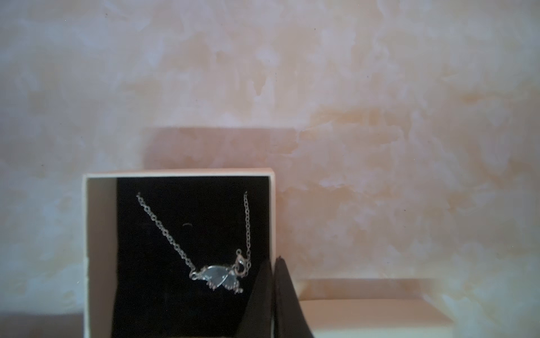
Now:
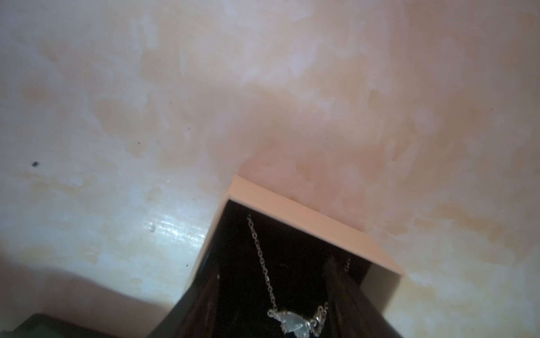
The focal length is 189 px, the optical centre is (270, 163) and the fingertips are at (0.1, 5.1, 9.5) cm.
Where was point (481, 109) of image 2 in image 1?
[307, 31]
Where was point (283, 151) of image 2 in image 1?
[165, 124]
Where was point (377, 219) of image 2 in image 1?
[267, 146]
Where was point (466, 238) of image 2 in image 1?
[351, 131]
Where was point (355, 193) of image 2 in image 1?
[239, 132]
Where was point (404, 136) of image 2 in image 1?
[258, 74]
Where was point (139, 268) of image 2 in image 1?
[68, 281]
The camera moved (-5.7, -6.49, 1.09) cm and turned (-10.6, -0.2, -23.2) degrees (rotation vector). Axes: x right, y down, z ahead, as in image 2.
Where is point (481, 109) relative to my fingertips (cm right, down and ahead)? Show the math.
Match in image 1: (307, 31)
Lens distortion: small
Without the rotation = (307, 31) rotated by (10.6, 0.2, 23.2) degrees = (378, 3)
Disparity in y = 3 - 109 = -106 px
Pixels from centre = 3 - 163 = -160 px
Depth = (focal length × move down - pixels from centre × move ahead) / disparity = (189 × (-6.49) - (-160) × 1.09) / (-106) = (-1226.61 - (-174.4)) / (-106) = -1052.21 / (-106) = 9.9 cm
Right of the camera ≈ 11.1 cm
Down from the camera ≈ -2.7 cm
Offset = (right, down, depth) - fingertips = (11.1, -2.7, 9.9) - (0.1, 5.1, 9.5) = (11.0, -7.8, 0.4) cm
Between the fingers? no
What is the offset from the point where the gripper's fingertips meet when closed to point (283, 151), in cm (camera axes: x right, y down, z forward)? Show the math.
Match in image 1: (165, 124)
Lens distortion: small
Without the rotation = (165, 124) rotated by (10.6, 0.2, 23.2) degrees = (191, 44)
Disparity in y = 44 - 151 = -107 px
Pixels from centre = 44 - 163 = -119 px
Depth = (focal length × move down - pixels from centre × move ahead) / disparity = (189 × (-6.49) - (-119) × 1.09) / (-107) = (-1226.61 - (-129.71)) / (-107) = -1096.9 / (-107) = 10.3 cm
Right of the camera = (x - centre x) × depth / focal length = (283 - 270) × 10.3 / 189 = 0.7 cm
Down from the camera = (y - centre y) × depth / focal length = (151 - 163) × 10.3 / 189 = -0.7 cm
Offset = (right, down, depth) - fingertips = (0.7, -0.7, 10.3) - (0.1, 5.1, 9.5) = (0.6, -5.8, 0.8) cm
Between the fingers? no
